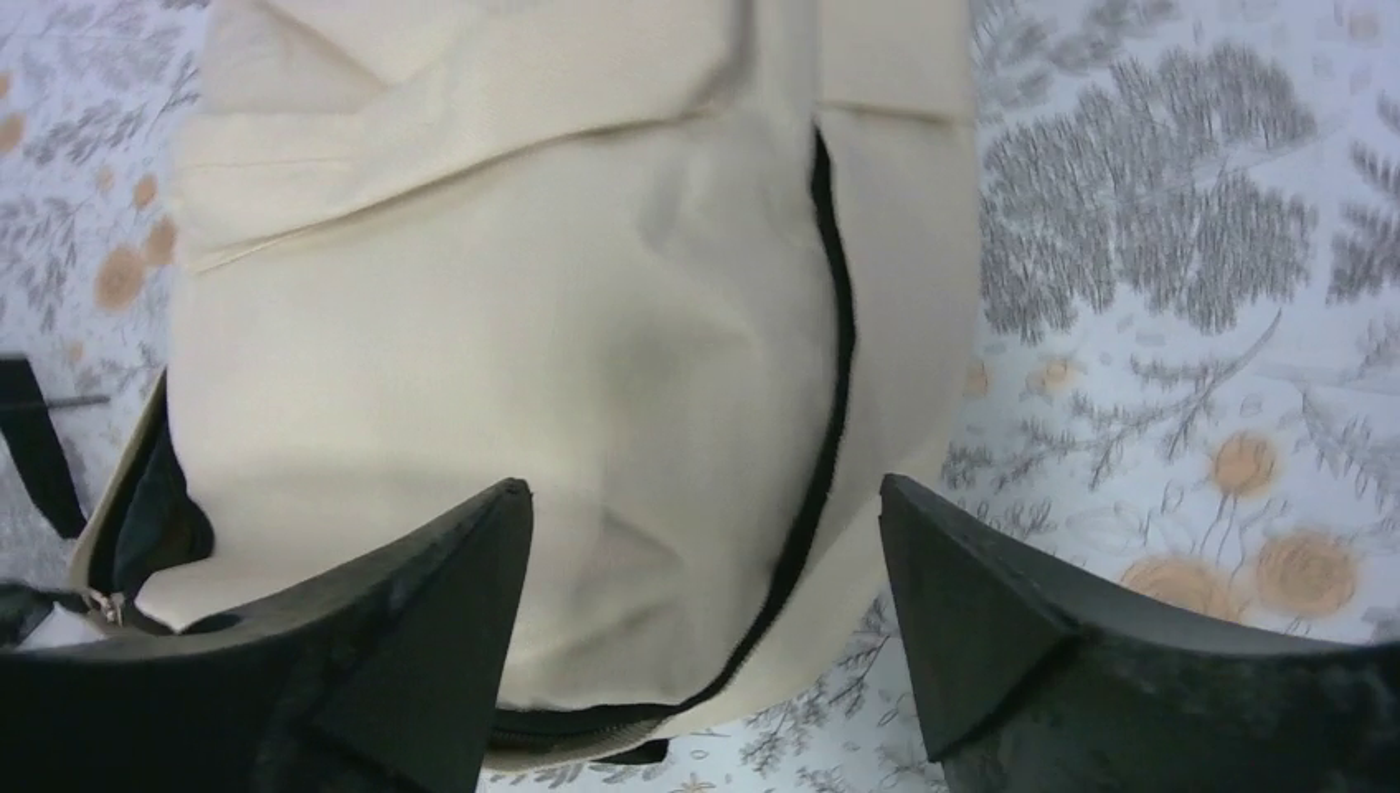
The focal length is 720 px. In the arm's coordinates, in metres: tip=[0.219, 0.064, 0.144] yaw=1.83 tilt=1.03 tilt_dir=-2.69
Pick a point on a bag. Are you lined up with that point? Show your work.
Bag: at (575, 255)
Spot straight below the gripper: (743, 493)
Error right in the image ~ -0.041 m
Error up in the image ~ 0.060 m
Image right, in the arm's axes = (cos(yaw), sin(yaw)) = (cos(1.83), sin(1.83)) = (-0.256, 0.967)
Image up, in the arm's axes = (-sin(yaw), cos(yaw)) = (-0.967, -0.256)
Move = error right * image right + error up * image up = -0.041 * (-0.256, 0.967) + 0.060 * (-0.967, -0.256) = (-0.048, -0.055) m
Goal = tip + move = (0.219, 0.064) + (-0.048, -0.055) = (0.171, 0.009) m
Distance to move = sqrt((-0.048)**2 + (-0.055)**2) = 0.073 m
Lined up (within 0.02 m)? 0.073 >= 0.02, so no
